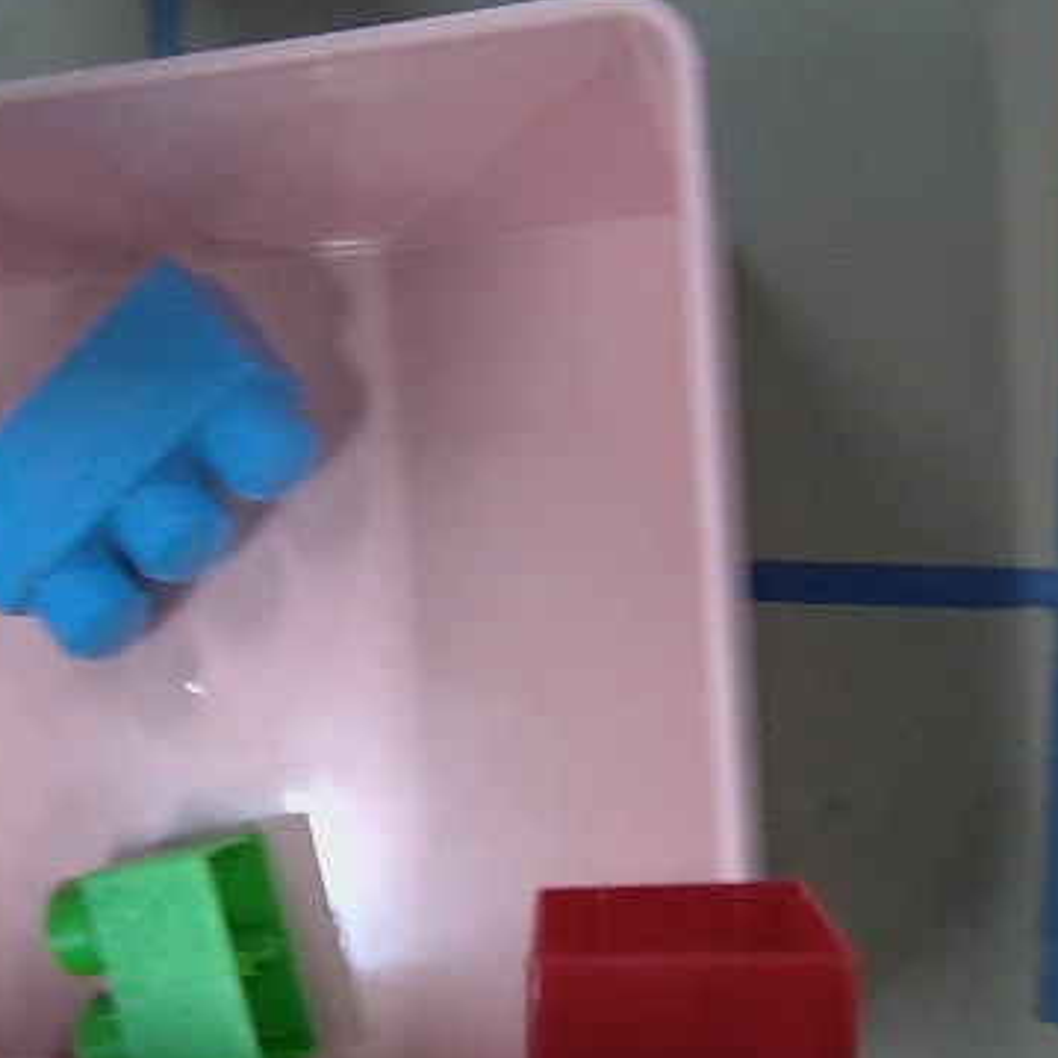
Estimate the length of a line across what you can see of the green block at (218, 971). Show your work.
Actual span ~ 5.4 cm
Edge pixels: (91, 1003), (291, 953)
Apparent span = sqrt((291 - 91)**2 + (1003 - 953)**2) = 206 px
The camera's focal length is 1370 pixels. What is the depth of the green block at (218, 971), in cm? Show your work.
Depth = focal length * actual span / apparent span = 1370 * 5.4 / 206 = 35.9 cm
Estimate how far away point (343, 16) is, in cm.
36.0
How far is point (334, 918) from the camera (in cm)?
36.9
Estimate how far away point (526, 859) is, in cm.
35.6
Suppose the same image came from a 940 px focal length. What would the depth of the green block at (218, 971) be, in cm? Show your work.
Depth = focal length * actual span / apparent span = 940 * 5.4 / 206 = 24.6 cm
